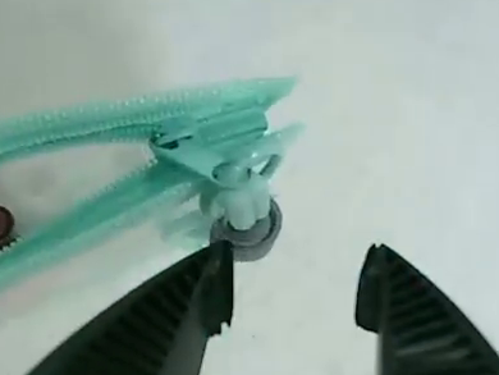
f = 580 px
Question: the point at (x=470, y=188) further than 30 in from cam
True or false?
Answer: false

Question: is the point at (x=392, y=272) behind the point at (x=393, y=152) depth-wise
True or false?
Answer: false

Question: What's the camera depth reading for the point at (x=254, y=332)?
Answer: 12.9 in

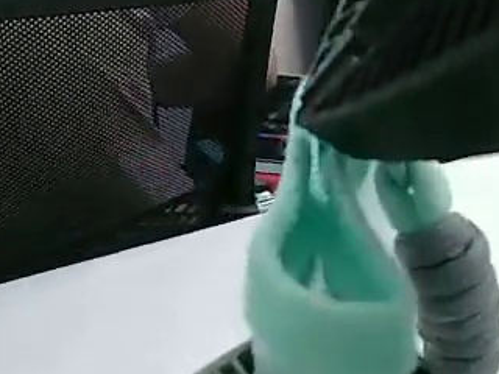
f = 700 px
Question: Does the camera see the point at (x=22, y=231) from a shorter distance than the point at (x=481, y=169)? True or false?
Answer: false

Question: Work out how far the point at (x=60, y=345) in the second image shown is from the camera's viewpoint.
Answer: 16.4 in

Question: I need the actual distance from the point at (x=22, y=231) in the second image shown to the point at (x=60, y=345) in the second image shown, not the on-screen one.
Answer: 13.4 in

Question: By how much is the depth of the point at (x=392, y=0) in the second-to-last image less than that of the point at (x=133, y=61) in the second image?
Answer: 13.4 in

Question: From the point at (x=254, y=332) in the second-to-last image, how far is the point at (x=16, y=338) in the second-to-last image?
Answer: 5.0 in

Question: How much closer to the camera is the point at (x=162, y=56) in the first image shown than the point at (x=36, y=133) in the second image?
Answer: 14.1 in

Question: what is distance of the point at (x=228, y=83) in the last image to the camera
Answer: 29.6 in

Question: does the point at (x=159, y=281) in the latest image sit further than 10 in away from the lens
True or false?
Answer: true

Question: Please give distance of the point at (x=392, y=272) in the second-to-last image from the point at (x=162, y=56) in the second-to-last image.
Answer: 9.7 in

